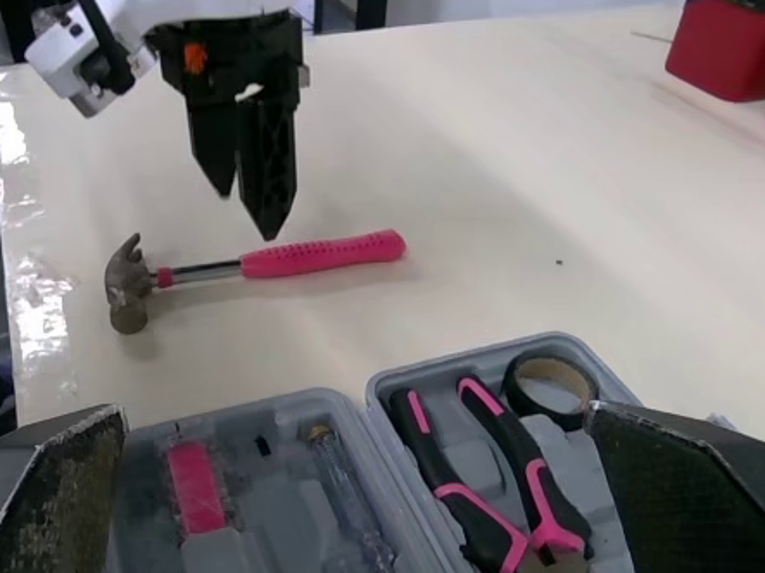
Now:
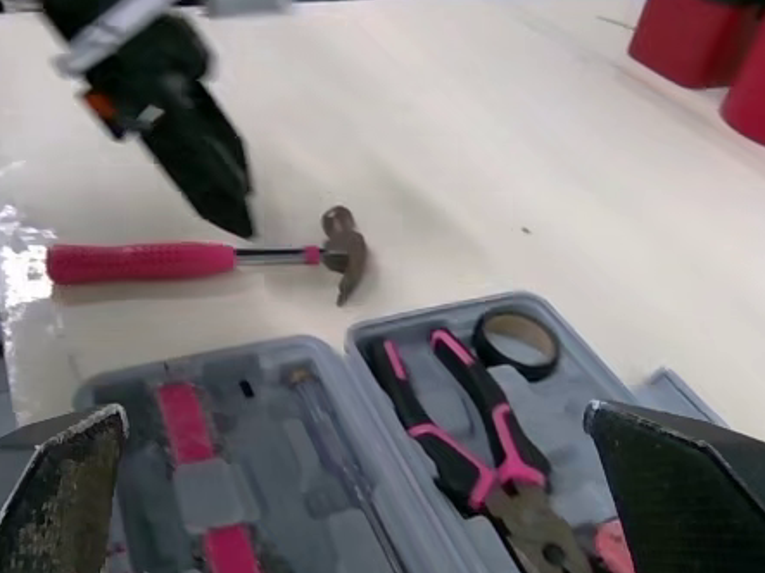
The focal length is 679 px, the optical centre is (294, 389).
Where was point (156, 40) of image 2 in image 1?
moved
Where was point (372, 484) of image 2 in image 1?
[394, 552]
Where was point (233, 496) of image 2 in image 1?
[245, 568]
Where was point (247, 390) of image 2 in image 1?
[263, 448]
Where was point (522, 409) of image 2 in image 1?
[558, 464]
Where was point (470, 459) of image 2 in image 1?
[501, 523]
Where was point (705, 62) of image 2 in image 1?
[749, 74]
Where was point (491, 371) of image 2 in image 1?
[523, 422]
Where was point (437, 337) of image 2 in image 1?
[465, 385]
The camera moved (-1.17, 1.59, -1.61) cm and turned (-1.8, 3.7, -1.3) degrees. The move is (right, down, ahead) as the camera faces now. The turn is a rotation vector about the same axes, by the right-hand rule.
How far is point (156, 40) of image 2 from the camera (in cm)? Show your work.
In image 1: it moved, so can't triangulate
Estimated depth ≈ 28.9 cm
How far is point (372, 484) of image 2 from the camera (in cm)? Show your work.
In image 1: (394, 552)
Lens distortion: small
With the camera's turn undone = (394, 552) rotated by (1.8, -3.7, 1.3) degrees = (346, 530)
Disparity in y = 530 − 484 = 46 px
Pixels from centre = 530 − 389 = 141 px
Depth = (focal length × move down − pixels from centre × move ahead) / disparity = (679 × 1.59 − 141 × (-1.61)) / 46 = (1079.61 − (-227.01)) / 46 = 1306.62 / 46 = 28.4 cm
